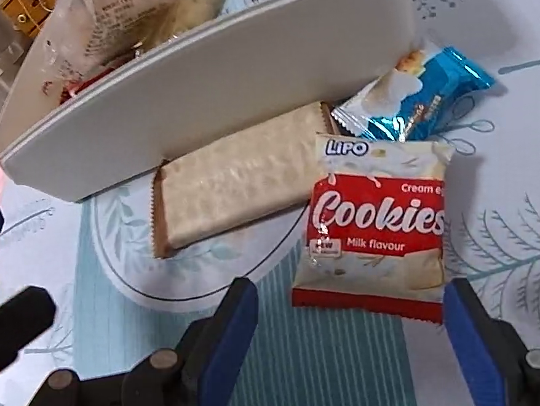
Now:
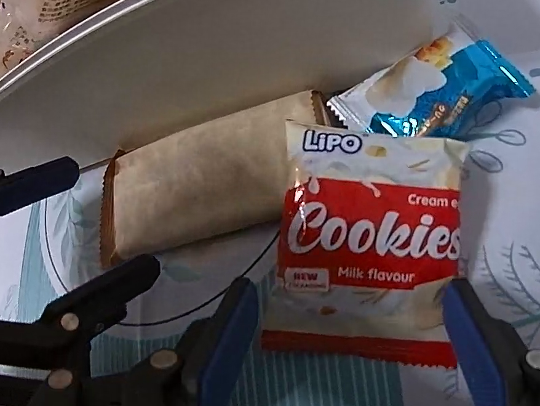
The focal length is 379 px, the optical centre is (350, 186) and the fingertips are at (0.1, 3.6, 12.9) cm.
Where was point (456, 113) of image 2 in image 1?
[432, 109]
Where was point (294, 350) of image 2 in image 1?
[318, 305]
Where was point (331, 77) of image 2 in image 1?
[333, 89]
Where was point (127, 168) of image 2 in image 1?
[173, 173]
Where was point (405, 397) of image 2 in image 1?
[408, 344]
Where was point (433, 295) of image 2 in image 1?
[422, 263]
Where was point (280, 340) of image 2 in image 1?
[307, 297]
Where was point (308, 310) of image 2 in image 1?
[325, 272]
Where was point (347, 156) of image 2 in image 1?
[357, 158]
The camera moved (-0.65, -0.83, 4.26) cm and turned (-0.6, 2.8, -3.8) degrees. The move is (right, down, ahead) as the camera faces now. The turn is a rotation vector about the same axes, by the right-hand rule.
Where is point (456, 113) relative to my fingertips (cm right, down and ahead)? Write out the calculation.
In image 1: (432, 109)
Lens distortion: small
With the camera's turn undone = (432, 109) rotated by (0.6, -2.8, 3.8) degrees = (418, 111)
Parallax in x = 418 − 456 = -38 px
Pixels from centre = 418 − 350 = 68 px
Depth = (focal length × move right − pixels from centre × move ahead) ÷ parallax = (379 × (-0.65) − 68 × 4.26) ÷ (-38) = (-246.35 − 289.68) ÷ (-38) = -536.03 ÷ (-38) = 14.1 cm
Right of the camera ≈ 4.1 cm
Down from the camera ≈ -2.8 cm
Offset = (right, down, depth) − fingertips = (4.1, -2.8, 14.1) − (0.1, 3.6, 12.9) = (4.0, -6.4, 1.2) cm
Between the fingers? no
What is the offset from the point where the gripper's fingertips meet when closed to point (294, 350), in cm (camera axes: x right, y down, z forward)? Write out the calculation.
In image 1: (318, 305)
Lens distortion: too large to triangulate
Estimated depth ≈ 12.2 cm
Right of the camera ≈ -2.0 cm
Down from the camera ≈ 5.7 cm
Offset = (right, down, depth) − fingertips = (-2.0, 5.7, 12.2) − (0.1, 3.6, 12.9) = (-2.1, 2.1, -0.7) cm
Between the fingers? maybe
